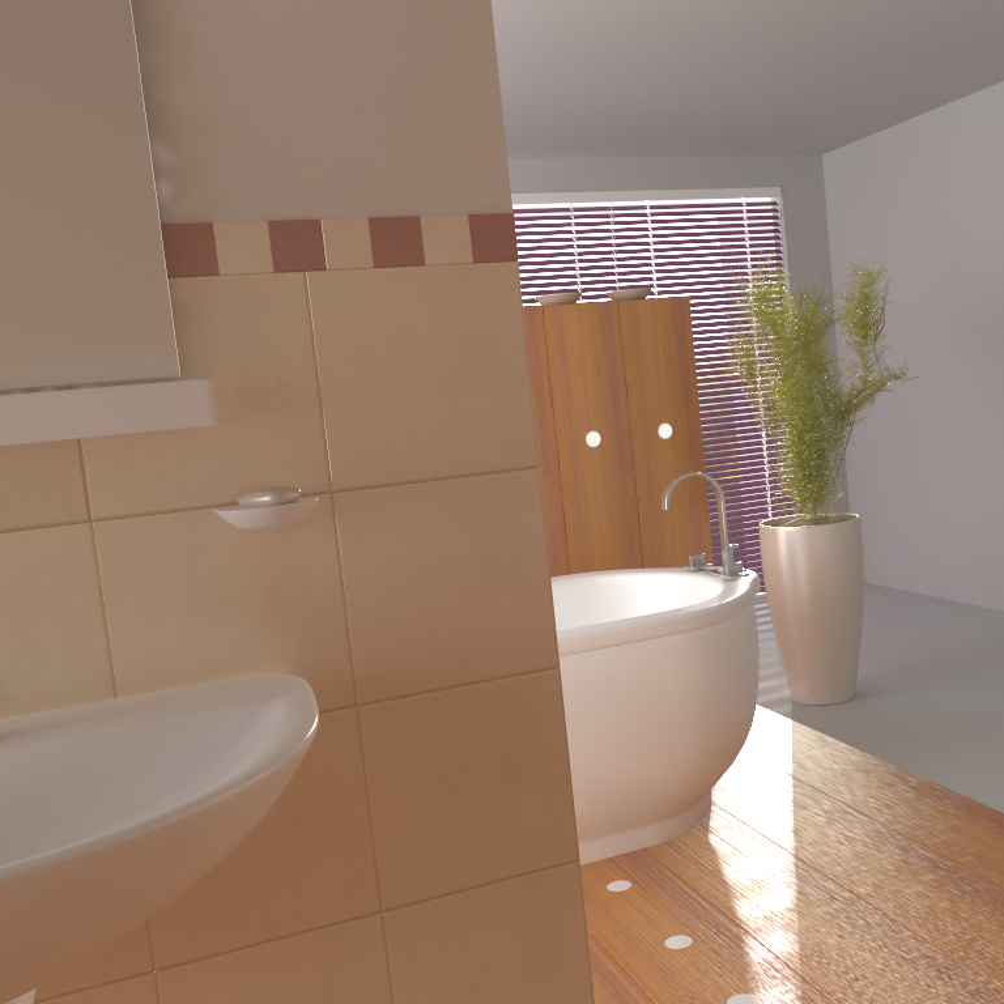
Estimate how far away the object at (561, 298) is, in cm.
413.4
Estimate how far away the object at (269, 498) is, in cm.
134.2
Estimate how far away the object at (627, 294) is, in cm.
423.9
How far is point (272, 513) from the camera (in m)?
1.33
